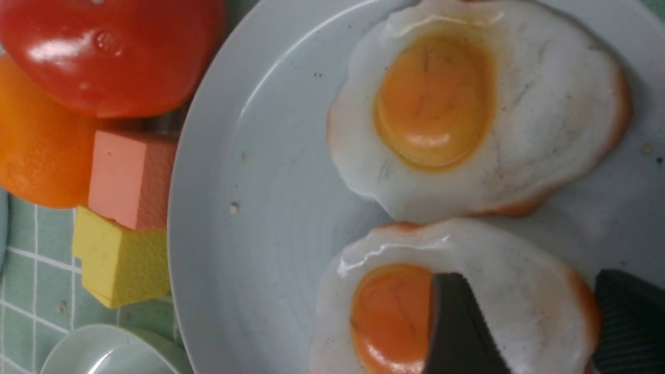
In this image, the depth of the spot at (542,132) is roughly 12.9 centimeters.
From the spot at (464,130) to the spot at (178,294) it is 13.7 centimeters.
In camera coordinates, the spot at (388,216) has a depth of 15.9 centimeters.
